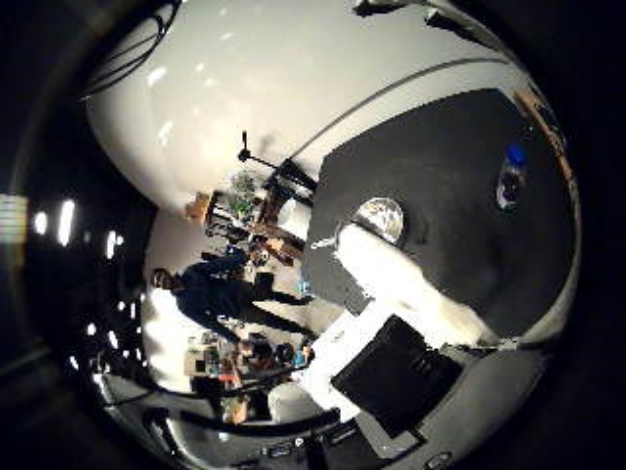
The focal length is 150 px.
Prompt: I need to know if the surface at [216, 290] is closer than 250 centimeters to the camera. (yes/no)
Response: yes

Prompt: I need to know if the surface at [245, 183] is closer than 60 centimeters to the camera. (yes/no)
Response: no

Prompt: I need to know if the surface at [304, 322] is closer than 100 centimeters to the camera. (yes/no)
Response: no

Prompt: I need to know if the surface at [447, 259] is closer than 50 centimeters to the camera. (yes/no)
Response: yes

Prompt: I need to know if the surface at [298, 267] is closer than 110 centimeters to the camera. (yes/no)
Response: no

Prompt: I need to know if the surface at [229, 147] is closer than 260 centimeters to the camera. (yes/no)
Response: yes

